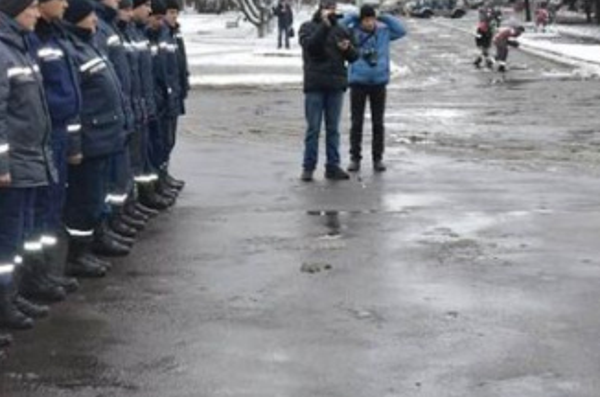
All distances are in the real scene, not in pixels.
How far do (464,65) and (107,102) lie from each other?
95.1 ft

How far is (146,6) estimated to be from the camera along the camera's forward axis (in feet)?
35.7

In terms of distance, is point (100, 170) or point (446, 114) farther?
point (446, 114)

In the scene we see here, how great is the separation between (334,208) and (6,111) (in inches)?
185

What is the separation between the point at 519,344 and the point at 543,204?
4.77 meters

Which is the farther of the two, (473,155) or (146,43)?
(473,155)

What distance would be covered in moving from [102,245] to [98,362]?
2.79m

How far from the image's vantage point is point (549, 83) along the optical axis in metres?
28.4

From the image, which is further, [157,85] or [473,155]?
[473,155]

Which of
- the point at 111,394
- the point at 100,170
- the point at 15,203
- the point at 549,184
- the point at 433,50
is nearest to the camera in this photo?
the point at 111,394

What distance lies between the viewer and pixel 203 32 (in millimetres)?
63563

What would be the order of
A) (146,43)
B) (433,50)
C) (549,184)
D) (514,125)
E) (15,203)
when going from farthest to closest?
(433,50)
(514,125)
(549,184)
(146,43)
(15,203)

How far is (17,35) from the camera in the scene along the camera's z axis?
7.07 metres

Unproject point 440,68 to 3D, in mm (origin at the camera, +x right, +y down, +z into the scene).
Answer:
(4053, -3738, 34819)

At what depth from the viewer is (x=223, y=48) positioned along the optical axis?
46.4 metres

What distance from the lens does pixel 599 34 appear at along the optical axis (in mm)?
57567

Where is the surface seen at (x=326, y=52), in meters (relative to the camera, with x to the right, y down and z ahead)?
(0.27, -1.51, 12.43)

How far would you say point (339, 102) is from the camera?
12.9 meters

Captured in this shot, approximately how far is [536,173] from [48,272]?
7.10 metres

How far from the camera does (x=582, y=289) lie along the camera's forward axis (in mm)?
8034

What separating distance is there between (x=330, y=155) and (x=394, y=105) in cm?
996

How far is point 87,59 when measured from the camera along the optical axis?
852cm

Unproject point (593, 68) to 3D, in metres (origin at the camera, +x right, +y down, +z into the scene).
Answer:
(8.15, -3.61, 33.65)
